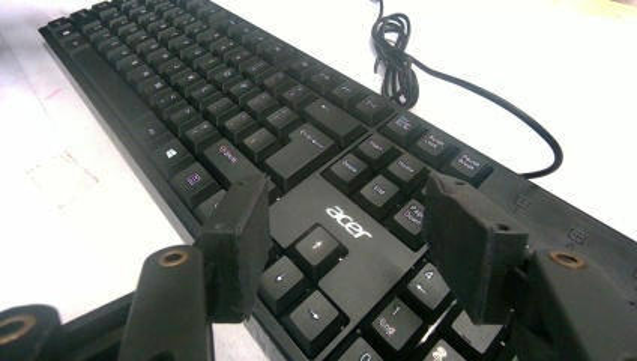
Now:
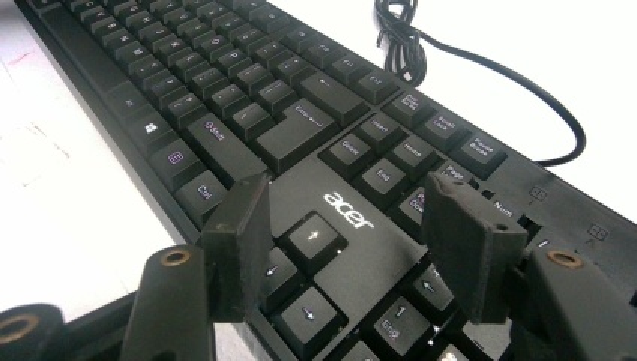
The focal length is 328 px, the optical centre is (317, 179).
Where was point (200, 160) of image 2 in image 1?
[215, 180]
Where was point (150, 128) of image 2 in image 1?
[171, 153]
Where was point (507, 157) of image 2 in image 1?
[493, 170]
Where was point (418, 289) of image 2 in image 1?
[411, 291]
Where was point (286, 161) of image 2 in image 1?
[292, 180]
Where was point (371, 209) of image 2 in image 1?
[369, 221]
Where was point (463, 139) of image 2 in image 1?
[452, 155]
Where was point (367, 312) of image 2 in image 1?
[366, 312]
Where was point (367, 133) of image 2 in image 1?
[364, 152]
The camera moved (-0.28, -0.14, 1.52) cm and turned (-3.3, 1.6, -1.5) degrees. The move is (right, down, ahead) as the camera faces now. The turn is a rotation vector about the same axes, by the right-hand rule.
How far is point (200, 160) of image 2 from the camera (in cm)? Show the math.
In image 1: (215, 180)
Lens distortion: small
Corrected for the turn = (215, 180) rotated by (3.3, -1.6, 1.5) degrees = (205, 158)
Shift in x = 205 - 200 = 5 px, too small to triangulate
Depth by eye: about 14.6 cm
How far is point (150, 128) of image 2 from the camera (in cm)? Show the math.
In image 1: (171, 153)
Lens distortion: small
Corrected for the turn = (171, 153) rotated by (3.3, -1.6, 1.5) degrees = (160, 129)
Shift in x = 160 - 150 = 10 px
Pixels from centre = 160 - 317 = -157 px
Depth = (focal length * move right - pixels from centre * move ahead) / shift = (328 * (-0.28) - (-157) * 1.52) / 10 = (-91.84 - (-238.64)) / 10 = 146.8 / 10 = 14.7 cm
